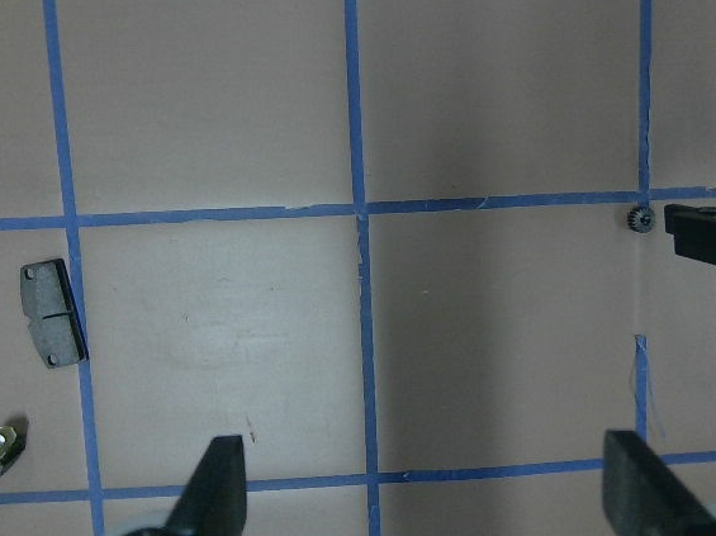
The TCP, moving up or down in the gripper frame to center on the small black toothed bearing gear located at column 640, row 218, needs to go 0.03 metres up.
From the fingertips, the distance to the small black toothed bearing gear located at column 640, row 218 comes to 0.41 metres.
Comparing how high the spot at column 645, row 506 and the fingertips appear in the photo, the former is lower.
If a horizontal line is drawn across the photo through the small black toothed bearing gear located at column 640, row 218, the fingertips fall below it.
